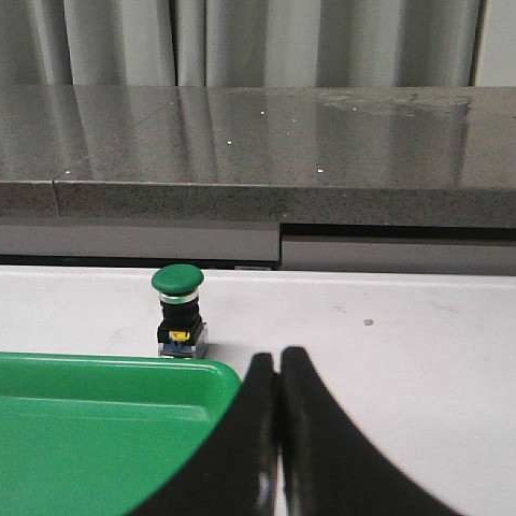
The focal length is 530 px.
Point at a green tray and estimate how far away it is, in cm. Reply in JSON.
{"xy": [42, 434], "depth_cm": 35.3}
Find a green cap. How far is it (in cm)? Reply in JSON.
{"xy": [181, 278], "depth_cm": 38.9}
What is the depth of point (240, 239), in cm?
55.8
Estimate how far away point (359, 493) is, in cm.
6.4
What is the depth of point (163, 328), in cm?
39.7
